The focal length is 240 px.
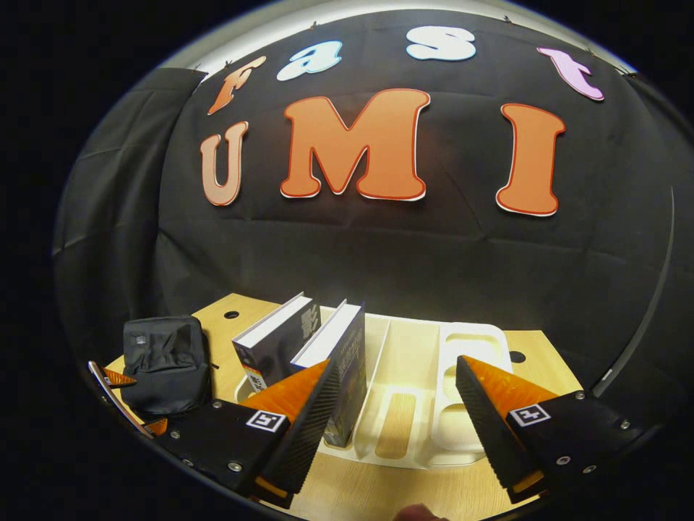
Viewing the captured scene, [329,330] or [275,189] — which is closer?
[329,330]

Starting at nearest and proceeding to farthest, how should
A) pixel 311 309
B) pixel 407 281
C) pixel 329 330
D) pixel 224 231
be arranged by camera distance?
pixel 329 330, pixel 311 309, pixel 407 281, pixel 224 231

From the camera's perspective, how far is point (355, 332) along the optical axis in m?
0.288

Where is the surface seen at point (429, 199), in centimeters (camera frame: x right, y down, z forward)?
(17.3, -15.1, 46.0)

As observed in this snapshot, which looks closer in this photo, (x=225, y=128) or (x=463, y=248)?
(x=463, y=248)

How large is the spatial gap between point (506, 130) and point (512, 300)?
483 millimetres

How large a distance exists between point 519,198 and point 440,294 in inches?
13.13

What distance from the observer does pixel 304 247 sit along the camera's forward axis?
24.66 inches

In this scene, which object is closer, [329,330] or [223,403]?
[223,403]

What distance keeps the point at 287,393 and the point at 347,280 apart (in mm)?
523

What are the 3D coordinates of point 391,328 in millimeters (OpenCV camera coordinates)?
(70, 125, 359)

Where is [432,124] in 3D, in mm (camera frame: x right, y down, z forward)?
(165, -334, 391)

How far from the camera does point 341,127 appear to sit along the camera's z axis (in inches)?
17.94

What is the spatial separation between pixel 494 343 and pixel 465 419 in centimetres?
15.6

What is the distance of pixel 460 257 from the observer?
48.9cm

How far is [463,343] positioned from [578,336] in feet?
1.962

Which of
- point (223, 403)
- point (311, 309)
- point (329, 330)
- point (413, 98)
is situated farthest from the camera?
point (413, 98)

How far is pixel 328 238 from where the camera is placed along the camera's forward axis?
23.15 inches

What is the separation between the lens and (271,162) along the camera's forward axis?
55.4 cm

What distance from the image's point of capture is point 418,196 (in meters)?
0.463

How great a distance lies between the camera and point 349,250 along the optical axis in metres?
0.582

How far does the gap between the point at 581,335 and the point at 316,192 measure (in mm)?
956

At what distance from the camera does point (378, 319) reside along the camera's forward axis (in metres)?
0.363
